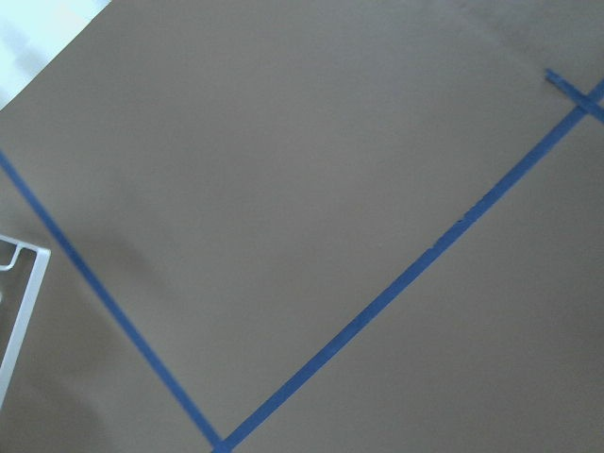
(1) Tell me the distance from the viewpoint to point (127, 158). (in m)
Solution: Roughly 0.406 meters.
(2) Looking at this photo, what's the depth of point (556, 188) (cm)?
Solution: I'd say 33.2 centimeters.
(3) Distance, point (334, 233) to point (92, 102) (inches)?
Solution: The distance is about 10.7 inches.
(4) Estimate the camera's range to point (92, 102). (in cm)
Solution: The depth is 42.4 centimeters.
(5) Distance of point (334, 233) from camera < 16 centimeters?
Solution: No.
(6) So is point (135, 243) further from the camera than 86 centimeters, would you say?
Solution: No.
